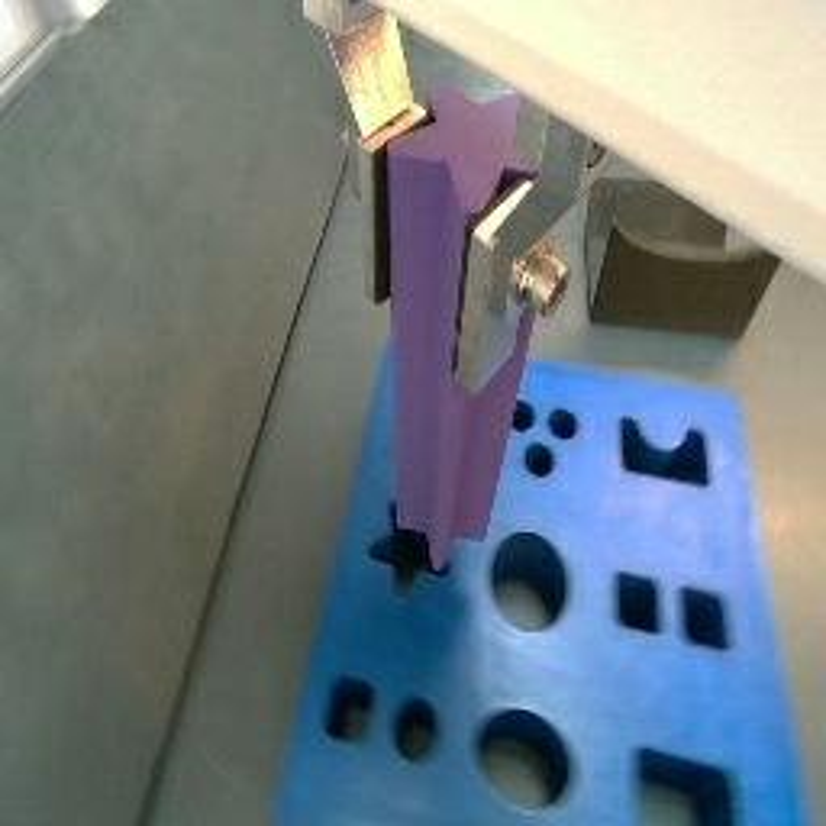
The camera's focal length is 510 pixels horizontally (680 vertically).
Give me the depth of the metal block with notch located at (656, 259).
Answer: around 37.2 centimetres
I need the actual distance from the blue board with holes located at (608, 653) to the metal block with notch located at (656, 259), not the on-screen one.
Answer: around 23.0 centimetres
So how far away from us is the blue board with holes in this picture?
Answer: around 25.1 centimetres
